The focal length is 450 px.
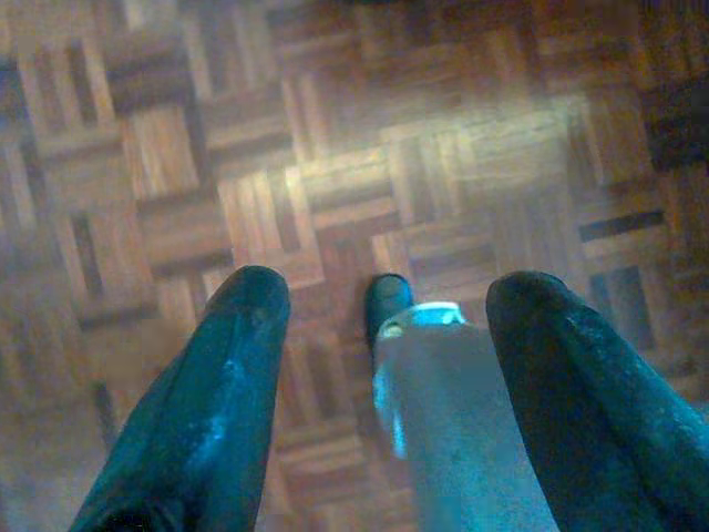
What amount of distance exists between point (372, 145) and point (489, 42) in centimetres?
22.6

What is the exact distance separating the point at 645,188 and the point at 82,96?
2.751ft

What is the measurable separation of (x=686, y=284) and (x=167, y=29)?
0.850m

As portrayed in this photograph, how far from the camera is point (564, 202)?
0.650 m

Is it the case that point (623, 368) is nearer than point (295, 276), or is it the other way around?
point (623, 368)

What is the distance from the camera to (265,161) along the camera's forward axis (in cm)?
65.3

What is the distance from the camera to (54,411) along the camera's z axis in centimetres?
66.7

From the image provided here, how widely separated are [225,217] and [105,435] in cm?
37.4

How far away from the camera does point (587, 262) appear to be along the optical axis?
2.136 ft

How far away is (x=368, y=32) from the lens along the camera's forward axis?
64.4 cm

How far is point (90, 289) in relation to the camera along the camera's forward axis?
2.170 ft

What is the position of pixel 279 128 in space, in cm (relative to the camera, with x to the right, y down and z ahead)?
(-10.9, -20.1, 65.2)

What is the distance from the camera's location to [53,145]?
0.658 meters

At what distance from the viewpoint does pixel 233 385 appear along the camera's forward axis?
62mm

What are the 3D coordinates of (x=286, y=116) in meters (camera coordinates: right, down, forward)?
(-0.099, -0.217, 0.651)

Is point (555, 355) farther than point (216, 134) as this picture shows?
No

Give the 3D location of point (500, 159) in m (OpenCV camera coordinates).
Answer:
(0.213, -0.155, 0.648)

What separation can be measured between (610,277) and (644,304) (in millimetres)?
64

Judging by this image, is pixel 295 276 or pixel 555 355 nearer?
pixel 555 355

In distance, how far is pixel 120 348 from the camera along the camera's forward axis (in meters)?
0.663

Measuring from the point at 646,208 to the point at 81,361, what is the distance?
866 mm
